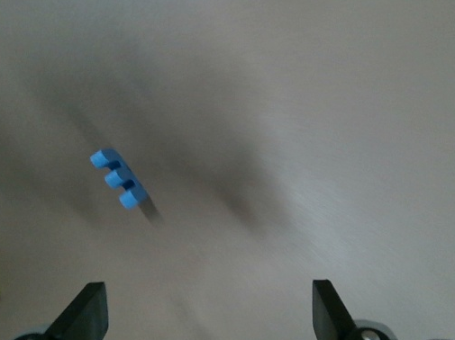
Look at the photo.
Operator: L/R offset to the on-edge letter near <121, 181> from the tips?
Robot: left by 2.0 inches
Operator: Find how much the on-edge letter near <121, 181> is above or below the end effector axis, per the wrist camera.
Robot: up by 1.7 inches
Operator: What's the distance to the on-edge letter near <121, 181> from the camera position?
Robot: 7.5 inches
